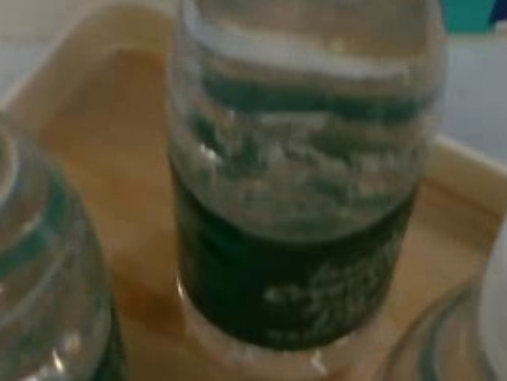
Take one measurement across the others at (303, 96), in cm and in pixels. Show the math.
Real span: about 5.7 cm
Edges: (168, 96), (440, 96)
Apparent span = 440 - 168 = 272 px
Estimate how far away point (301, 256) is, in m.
0.26
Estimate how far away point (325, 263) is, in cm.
26.3
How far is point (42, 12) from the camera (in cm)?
37.5
